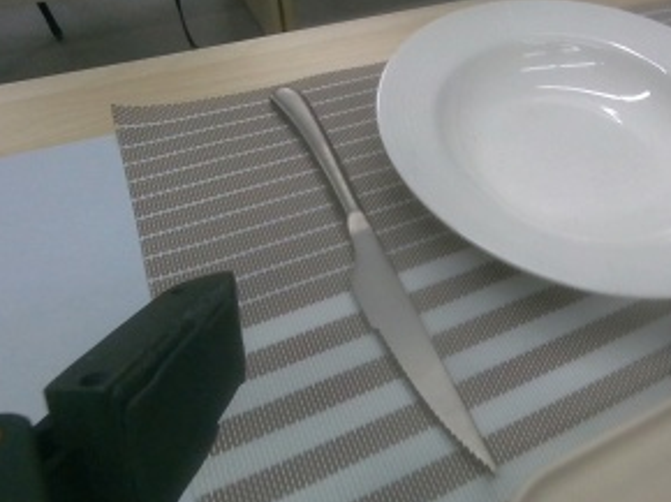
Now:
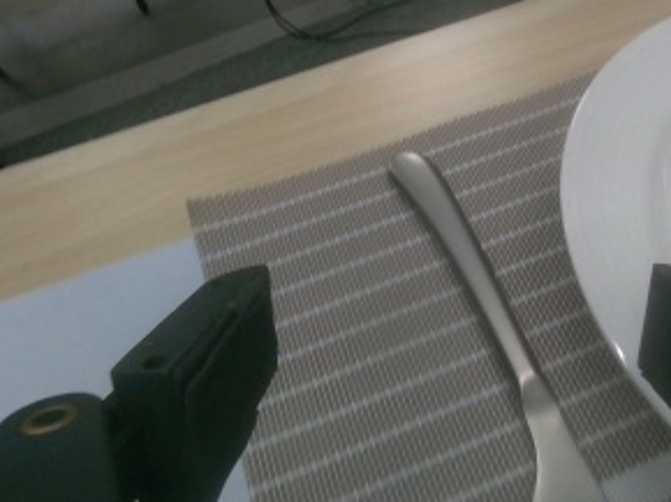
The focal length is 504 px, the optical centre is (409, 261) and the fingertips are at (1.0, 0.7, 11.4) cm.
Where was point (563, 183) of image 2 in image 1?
[378, 108]
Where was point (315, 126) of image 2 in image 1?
[218, 80]
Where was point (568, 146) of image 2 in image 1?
[380, 85]
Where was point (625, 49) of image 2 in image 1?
[420, 31]
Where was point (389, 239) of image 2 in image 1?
[268, 141]
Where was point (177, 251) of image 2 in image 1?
[100, 141]
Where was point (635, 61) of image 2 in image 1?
[431, 36]
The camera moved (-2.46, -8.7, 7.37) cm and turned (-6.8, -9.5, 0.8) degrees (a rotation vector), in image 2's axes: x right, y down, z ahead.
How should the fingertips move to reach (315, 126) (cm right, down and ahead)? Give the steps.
Match in image 1: (218, 80)
Lens distortion: small
Without the rotation = (218, 80) rotated by (6.8, 9.5, -0.8) degrees = (299, 22)
Parallax in y = 22 - 126 = -104 px
Pixels from centre = 22 - 261 = -239 px
Depth = (focal length * move down - pixels from centre * move ahead) / parallax = (504 * (-8.7) - (-239) * 7.37) / (-104) = (-4384.8 - (-1761.43)) / (-104) = -2623.37 / (-104) = 25.2 cm
Right of the camera = (x - centre x) * depth / focal length = (315 - 409) * 25.2 / 504 = -4.7 cm
Down from the camera = (y - centre y) * depth / focal length = (126 - 261) * 25.2 / 504 = -6.8 cm
Offset = (right, down, depth) - fingertips = (-4.7, -6.8, 25.2) - (1.0, 0.7, 11.4) = (-5.7, -7.5, 13.8) cm
If I closed now, would that point be between the fingertips? no
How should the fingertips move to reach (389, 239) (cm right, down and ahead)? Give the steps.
Match in image 1: (268, 141)
Lens distortion: small
Without the rotation = (268, 141) rotated by (6.8, 9.5, -0.8) degrees = (350, 82)
Parallax in y = 82 - 239 = -157 px
Pixels from centre = 82 - 261 = -179 px
Depth = (focal length * move down - pixels from centre * move ahead) / parallax = (504 * (-8.7) - (-179) * 7.37) / (-157) = (-4384.8 - (-1319.23)) / (-157) = -3065.57 / (-157) = 19.5 cm
Right of the camera = (x - centre x) * depth / focal length = (389 - 409) * 19.5 / 504 = -0.8 cm
Down from the camera = (y - centre y) * depth / focal length = (239 - 261) * 19.5 / 504 = -0.9 cm
Offset = (right, down, depth) - fingertips = (-0.8, -0.9, 19.5) - (1.0, 0.7, 11.4) = (-1.8, -1.6, 8.1) cm
If I closed now, would that point be between the fingertips? no
